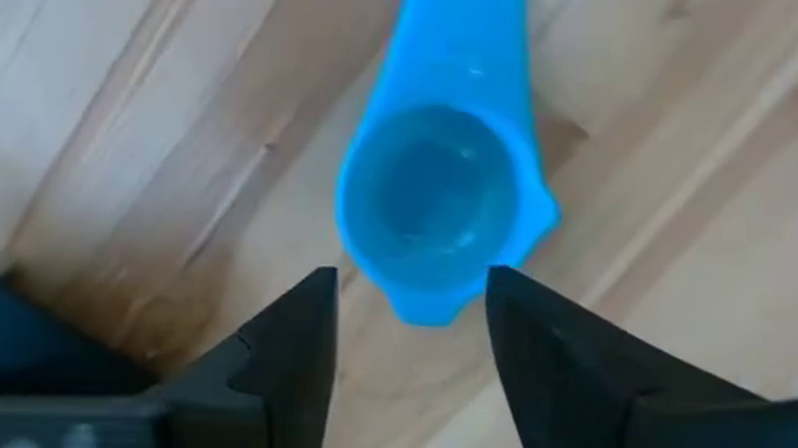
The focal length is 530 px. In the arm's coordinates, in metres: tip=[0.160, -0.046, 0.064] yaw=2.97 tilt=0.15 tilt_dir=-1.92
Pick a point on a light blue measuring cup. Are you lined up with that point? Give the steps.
Light blue measuring cup: at (436, 213)
Where the gripper would land: (395, 216)
Gap right in the picture ~ 0.014 m
Gap up in the picture ~ -0.001 m
Picture right, in the arm's axes = (cos(yaw), sin(yaw)) = (cos(2.97), sin(2.97)) = (-0.985, 0.171)
Picture up, in the arm's axes = (-sin(yaw), cos(yaw)) = (-0.171, -0.985)
Move = gap right * picture right + gap up * picture up = 0.014 * (-0.985, 0.171) + (-0.001) * (-0.171, -0.985) = (-0.014, 0.003) m
New position = tip + move = (0.160, -0.046) + (-0.014, 0.003) = (0.146, -0.043) m
Length of the move = sqrt((-0.014)**2 + 0.003**2) = 0.014 m
Lined up (within 0.02 m)? 0.014 < 0.02, so yes
